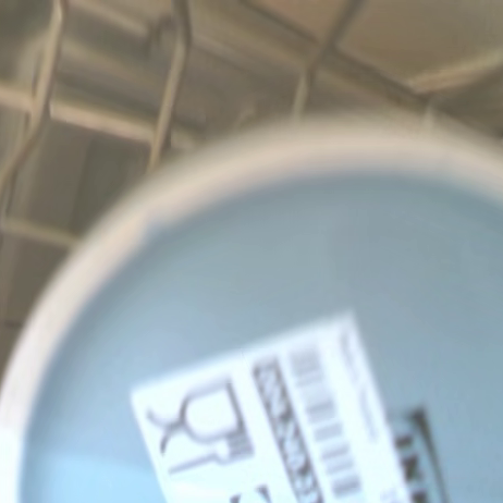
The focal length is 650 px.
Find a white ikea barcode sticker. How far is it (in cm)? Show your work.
Position in the image: (269, 432)
Endpoints: (162, 487), (384, 416)
Size in pixels = √((384 − 162)² + (487 − 416)²) = 233 px
Physical size ≈ 2.6 cm
Distance from the camera = focal length × physical size / size in pixels = 650 × 2.6 / 233 = 7.3 cm
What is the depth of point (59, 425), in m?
0.071
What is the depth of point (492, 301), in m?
0.069
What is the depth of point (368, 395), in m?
0.071
